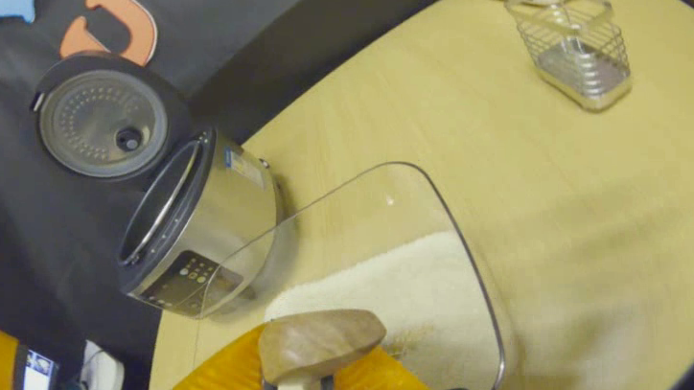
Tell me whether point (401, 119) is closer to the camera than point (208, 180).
Nope

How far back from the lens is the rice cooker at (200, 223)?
About 29.9 centimeters

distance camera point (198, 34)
About 54.2 centimeters

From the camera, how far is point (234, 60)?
About 60.4 centimeters

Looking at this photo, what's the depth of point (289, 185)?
About 49.8 centimeters

